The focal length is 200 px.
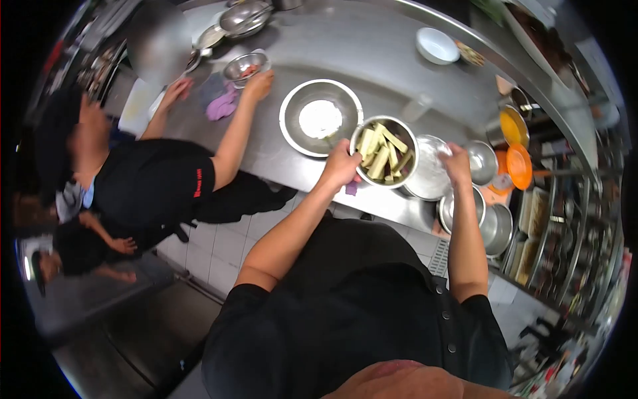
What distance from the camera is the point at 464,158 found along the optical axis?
1.344 ft

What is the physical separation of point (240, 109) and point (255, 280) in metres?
0.461

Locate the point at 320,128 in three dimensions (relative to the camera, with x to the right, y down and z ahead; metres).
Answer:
(-0.020, -0.238, 0.631)

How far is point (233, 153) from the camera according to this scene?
490mm

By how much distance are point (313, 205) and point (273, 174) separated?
13.68 inches

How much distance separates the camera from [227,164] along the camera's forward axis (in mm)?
475

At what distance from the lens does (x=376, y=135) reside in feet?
1.501

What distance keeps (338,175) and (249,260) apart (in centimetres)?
25.3

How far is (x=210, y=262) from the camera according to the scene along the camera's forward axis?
5.549 feet

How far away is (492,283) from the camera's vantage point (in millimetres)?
1655

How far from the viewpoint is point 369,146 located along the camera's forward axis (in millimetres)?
466

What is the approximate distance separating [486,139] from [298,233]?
0.820 metres

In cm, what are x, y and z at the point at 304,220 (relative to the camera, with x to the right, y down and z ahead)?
(-4.3, 3.6, 39.2)

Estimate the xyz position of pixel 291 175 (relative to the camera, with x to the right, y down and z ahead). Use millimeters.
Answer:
(-119, -88, 684)

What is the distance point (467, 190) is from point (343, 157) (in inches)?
11.84

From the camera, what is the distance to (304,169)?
682 millimetres

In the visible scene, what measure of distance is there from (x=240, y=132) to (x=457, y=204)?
0.592 metres

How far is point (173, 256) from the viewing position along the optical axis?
1.702 m
